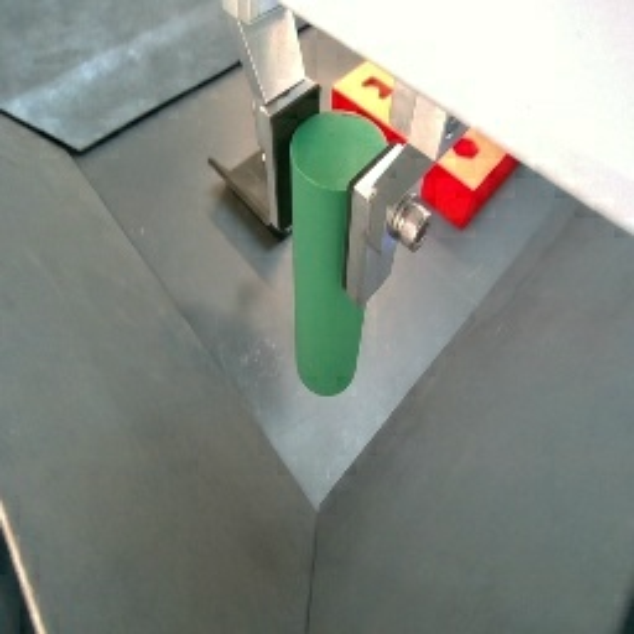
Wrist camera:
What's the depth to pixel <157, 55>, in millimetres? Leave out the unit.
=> 592
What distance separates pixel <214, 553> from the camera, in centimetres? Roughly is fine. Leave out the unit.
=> 24
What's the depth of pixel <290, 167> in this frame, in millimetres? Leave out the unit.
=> 136
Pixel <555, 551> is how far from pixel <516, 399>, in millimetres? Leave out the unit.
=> 104
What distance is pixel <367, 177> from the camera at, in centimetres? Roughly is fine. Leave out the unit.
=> 11
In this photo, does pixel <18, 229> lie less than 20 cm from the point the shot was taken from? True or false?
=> False.
